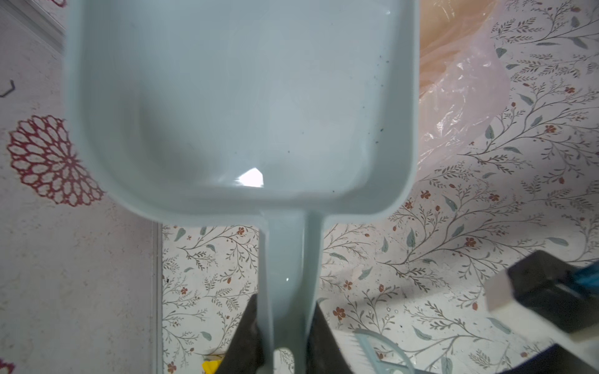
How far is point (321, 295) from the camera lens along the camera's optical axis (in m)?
0.378

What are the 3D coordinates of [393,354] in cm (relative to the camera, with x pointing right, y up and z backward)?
(17.6, -24.8, -32.8)

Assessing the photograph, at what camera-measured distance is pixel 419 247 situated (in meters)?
0.366

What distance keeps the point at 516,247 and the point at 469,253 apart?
67 mm

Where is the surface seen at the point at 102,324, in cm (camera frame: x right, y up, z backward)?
(-33.1, -24.3, -39.0)

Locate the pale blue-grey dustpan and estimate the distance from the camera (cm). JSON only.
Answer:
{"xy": [239, 97], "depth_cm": 8.0}

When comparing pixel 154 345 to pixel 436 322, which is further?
pixel 154 345

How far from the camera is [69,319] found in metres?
0.345

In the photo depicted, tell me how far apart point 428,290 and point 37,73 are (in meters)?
0.795

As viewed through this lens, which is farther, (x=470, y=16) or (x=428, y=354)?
(x=428, y=354)

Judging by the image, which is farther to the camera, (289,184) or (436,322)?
(436,322)

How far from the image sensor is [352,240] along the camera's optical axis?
0.395m

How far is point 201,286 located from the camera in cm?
43.5

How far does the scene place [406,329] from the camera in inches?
13.16

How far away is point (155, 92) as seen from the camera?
6.7cm

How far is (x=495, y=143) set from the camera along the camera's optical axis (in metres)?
0.391

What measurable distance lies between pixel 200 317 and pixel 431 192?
49.6 centimetres

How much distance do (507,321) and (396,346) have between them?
243mm
